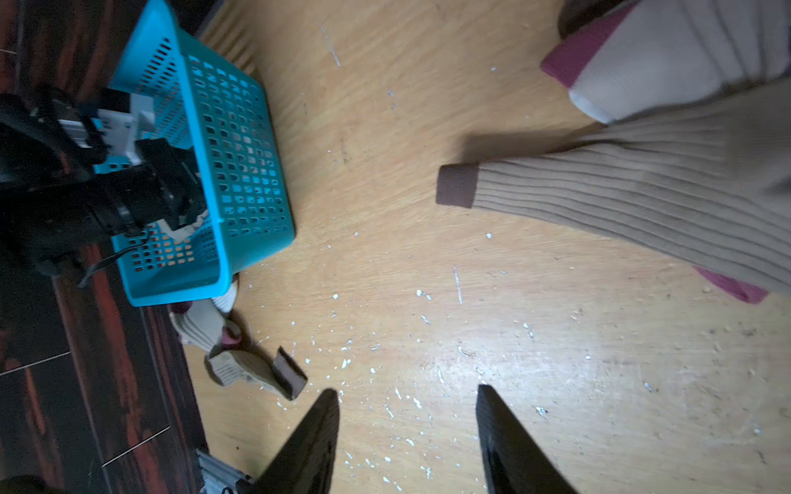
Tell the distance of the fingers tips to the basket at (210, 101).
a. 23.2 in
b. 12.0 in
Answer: b. 12.0 in
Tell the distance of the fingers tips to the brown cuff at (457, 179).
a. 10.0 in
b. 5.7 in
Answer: b. 5.7 in
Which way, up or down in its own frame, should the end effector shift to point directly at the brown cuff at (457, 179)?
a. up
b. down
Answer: a. up
